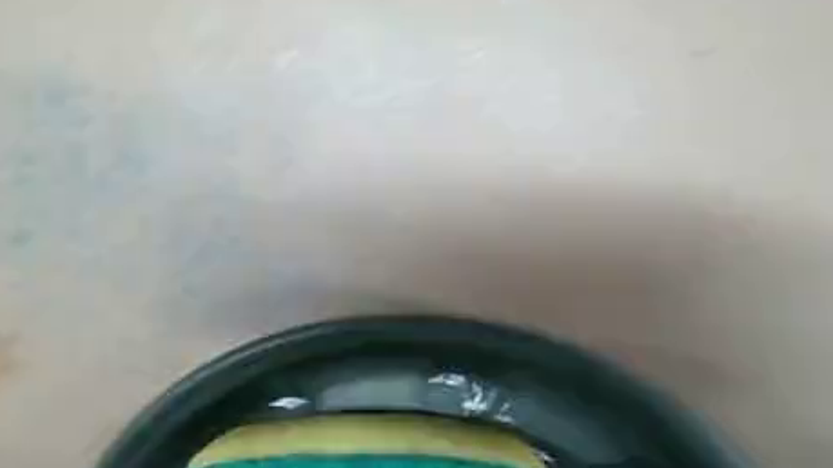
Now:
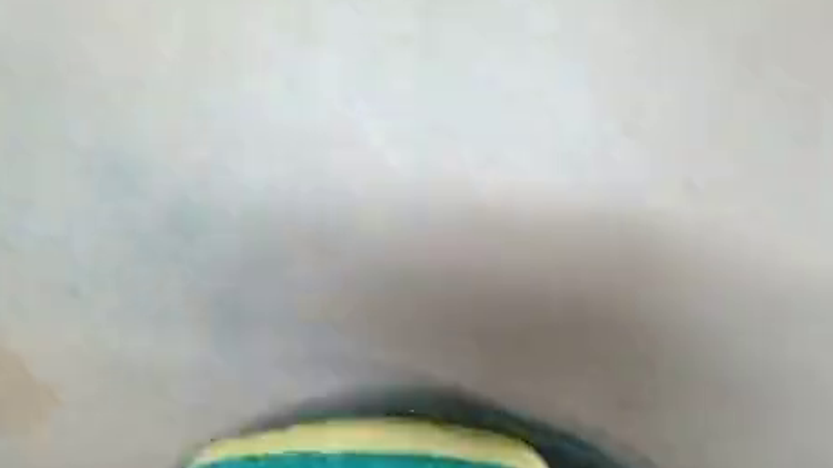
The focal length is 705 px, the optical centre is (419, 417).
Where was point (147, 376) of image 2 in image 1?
[111, 321]
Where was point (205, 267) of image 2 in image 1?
[161, 192]
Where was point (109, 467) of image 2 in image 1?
[80, 425]
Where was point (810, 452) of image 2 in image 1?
out of view
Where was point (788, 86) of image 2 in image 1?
out of view
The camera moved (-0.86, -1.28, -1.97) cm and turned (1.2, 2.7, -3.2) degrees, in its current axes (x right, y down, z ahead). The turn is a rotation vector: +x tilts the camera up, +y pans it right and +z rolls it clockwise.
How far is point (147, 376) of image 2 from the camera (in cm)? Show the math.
In image 1: (111, 321)
Lens distortion: small
Without the rotation = (111, 321) rotated by (-1.2, -2.7, 3.2) degrees = (77, 316)
Disparity in x = 77 - 147 = -70 px
Pixels from centre = 77 - 419 = -342 px
Depth = (focal length * move right - pixels from centre * move ahead) / disparity = (705 * (-0.86) - (-342) * (-1.97)) / (-70) = (-606.3 - 673.74) / (-70) = -1280.04 / (-70) = 18.3 cm
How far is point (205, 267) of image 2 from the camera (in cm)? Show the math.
In image 1: (161, 192)
Lens distortion: small
Without the rotation = (161, 192) rotated by (-1.2, -2.7, 3.2) degrees = (137, 189)
Disparity in y = 189 - 267 = -78 px
Pixels from centre = 189 - 417 = -228 px
Depth = (focal length * move down - pixels from centre * move ahead) / disparity = (705 * (-1.28) - (-228) * (-1.97)) / (-78) = (-902.4 - 449.16) / (-78) = -1351.56 / (-78) = 17.3 cm
